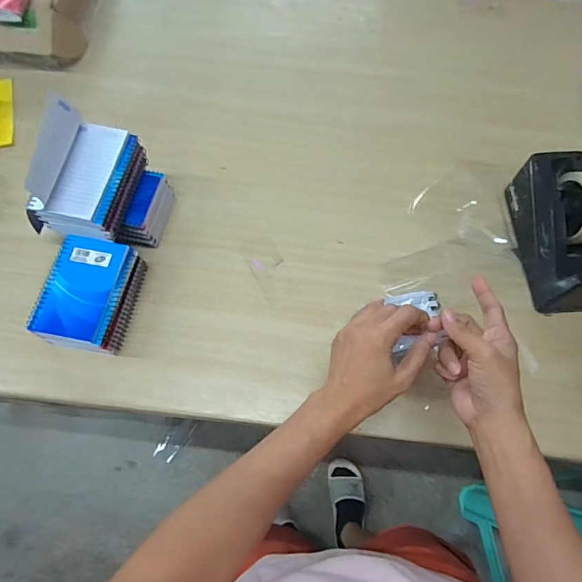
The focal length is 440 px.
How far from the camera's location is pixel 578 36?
803mm

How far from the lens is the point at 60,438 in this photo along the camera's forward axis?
1.486 m

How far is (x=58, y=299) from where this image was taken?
55.7 centimetres

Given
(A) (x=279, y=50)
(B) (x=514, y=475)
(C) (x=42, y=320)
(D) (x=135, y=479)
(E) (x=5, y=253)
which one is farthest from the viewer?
(D) (x=135, y=479)

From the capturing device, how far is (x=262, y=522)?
1.165 ft

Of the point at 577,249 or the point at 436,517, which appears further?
the point at 436,517

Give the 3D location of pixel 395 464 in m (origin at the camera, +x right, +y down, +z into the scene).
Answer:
(0.341, 0.564, 1.416)

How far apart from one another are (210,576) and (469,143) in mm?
734

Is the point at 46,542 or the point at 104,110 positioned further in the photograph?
the point at 46,542

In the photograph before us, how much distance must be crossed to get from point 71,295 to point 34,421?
118.4cm

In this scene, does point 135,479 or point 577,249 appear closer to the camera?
point 577,249

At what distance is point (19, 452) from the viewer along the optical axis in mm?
1496

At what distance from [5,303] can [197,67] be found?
1.622 ft

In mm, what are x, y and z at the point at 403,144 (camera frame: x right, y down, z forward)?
(193, -251, 751)

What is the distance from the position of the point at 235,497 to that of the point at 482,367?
231mm

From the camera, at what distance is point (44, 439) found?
4.901 feet

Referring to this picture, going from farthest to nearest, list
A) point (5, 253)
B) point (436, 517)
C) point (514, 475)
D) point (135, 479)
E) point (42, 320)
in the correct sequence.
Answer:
point (135, 479), point (436, 517), point (5, 253), point (42, 320), point (514, 475)

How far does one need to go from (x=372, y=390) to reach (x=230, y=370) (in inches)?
9.33

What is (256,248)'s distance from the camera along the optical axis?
0.645 meters

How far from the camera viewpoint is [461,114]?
78.9 centimetres

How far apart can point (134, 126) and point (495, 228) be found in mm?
564

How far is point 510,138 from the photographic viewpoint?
75.6cm

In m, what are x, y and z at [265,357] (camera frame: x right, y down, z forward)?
(-0.033, 0.087, 0.581)
